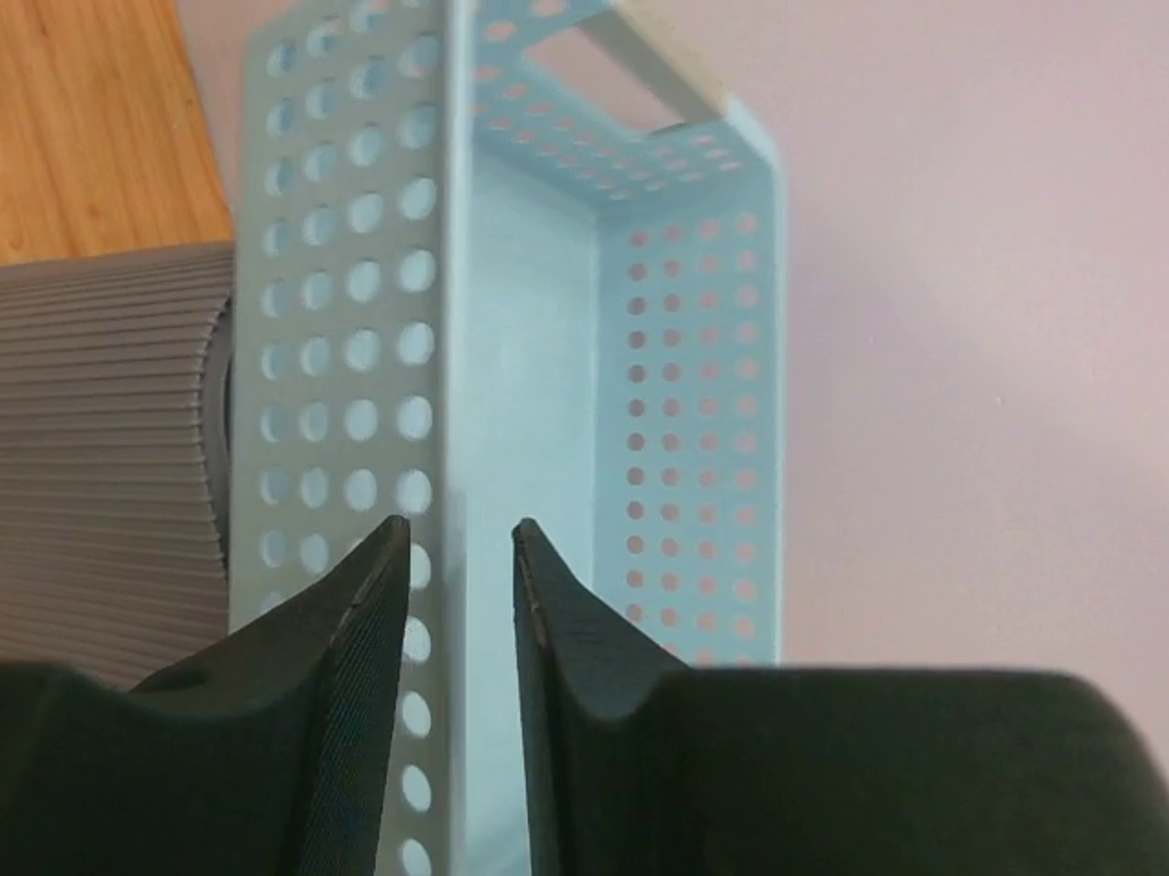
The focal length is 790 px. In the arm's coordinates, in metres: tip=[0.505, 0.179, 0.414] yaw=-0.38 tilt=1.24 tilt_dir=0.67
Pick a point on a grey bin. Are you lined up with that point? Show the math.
Grey bin: pixel (4, 402)
Spot straight below the gripper: (320, 534)
Offset right in the image ~ 0.007 m, ignoring height (the point only appears left of the landing spot because of the viewpoint)
Offset up in the image ~ 0.043 m
Image right, in the arm's axes = (cos(yaw), sin(yaw)) = (cos(-0.38), sin(-0.38)) = (0.929, -0.371)
Image up, in the arm's axes = (-sin(yaw), cos(yaw)) = (0.371, 0.929)
Move = offset right * image right + offset up * image up = 0.007 * (0.929, -0.371) + 0.043 * (0.371, 0.929) = (0.022, 0.037) m
New position = tip + move = (0.505, 0.179) + (0.022, 0.037) = (0.527, 0.216) m
Length of the move = sqrt(0.022**2 + 0.037**2) = 0.043 m
Lined up (within 0.02 m)? 0.043 >= 0.02, so no
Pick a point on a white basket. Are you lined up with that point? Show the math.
White basket: pixel (512, 297)
Spot straight below the gripper: (320, 534)
Offset right in the image ~ 0.127 m
Offset up in the image ~ 0.086 m
Image right, in the arm's axes = (cos(yaw), sin(yaw)) = (cos(-0.38), sin(-0.38)) = (0.929, -0.371)
Image up, in the arm's axes = (-sin(yaw), cos(yaw)) = (0.371, 0.929)
Move = offset right * image right + offset up * image up = 0.127 * (0.929, -0.371) + 0.086 * (0.371, 0.929) = (0.150, 0.033) m
New position = tip + move = (0.505, 0.179) + (0.150, 0.033) = (0.655, 0.212) m
Length of the move = sqrt(0.150**2 + 0.033**2) = 0.154 m
Lined up (within 0.02 m)? 0.154 >= 0.02, so no
